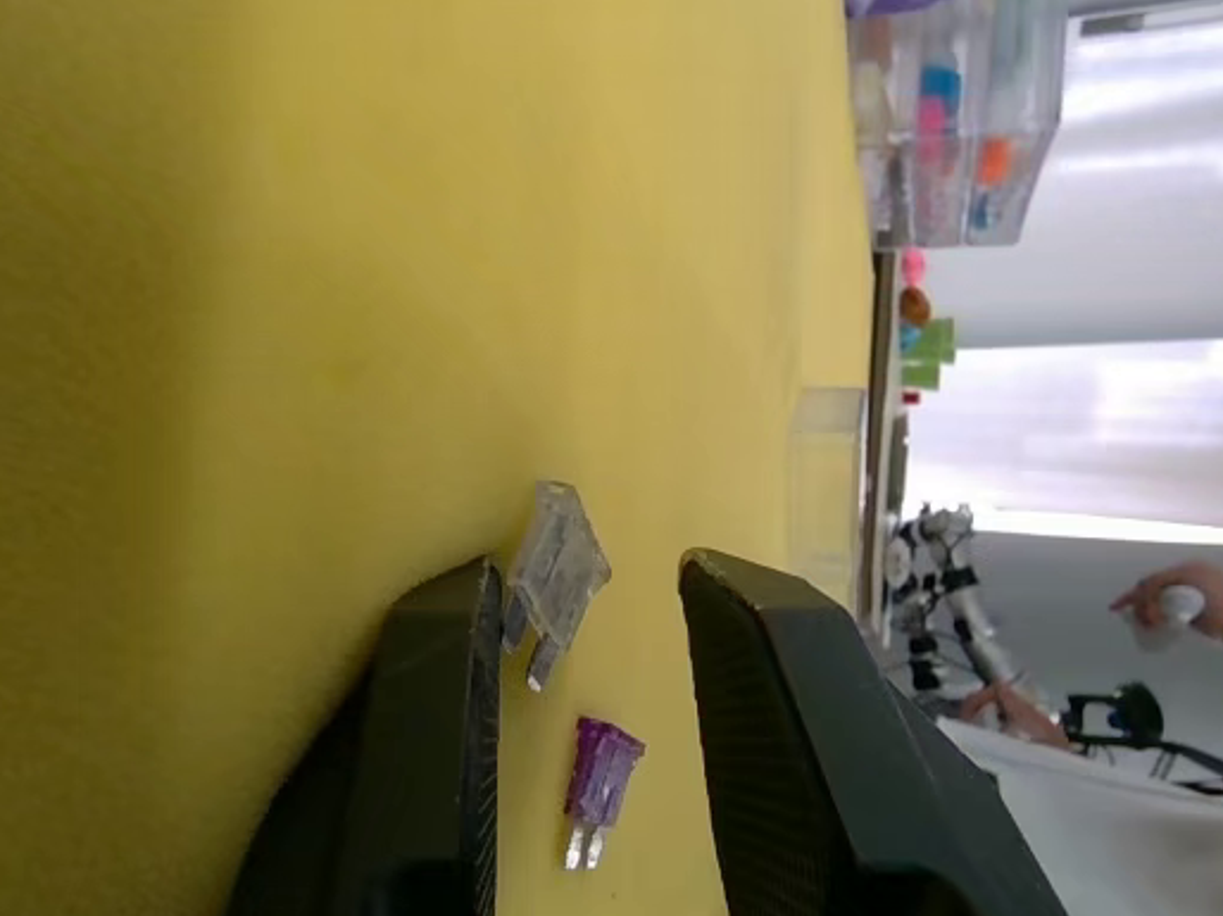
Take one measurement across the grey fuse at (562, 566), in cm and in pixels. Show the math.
True span ~ 2.2 cm
Endpoints: (528, 681), (582, 501)
Span in the image = sqrt((582 - 528)**2 + (681 - 501)**2) = 188 px
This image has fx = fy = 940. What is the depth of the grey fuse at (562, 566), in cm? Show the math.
Depth = focal length * true span / span in the image = 940 * 2.2 / 188 = 11.0 cm
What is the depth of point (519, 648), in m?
0.103
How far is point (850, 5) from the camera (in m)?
0.463
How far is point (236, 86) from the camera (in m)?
0.062
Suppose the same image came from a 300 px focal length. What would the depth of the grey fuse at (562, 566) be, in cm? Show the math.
Depth = focal length * true span / span in the image = 300 * 2.2 / 188 = 3.5 cm
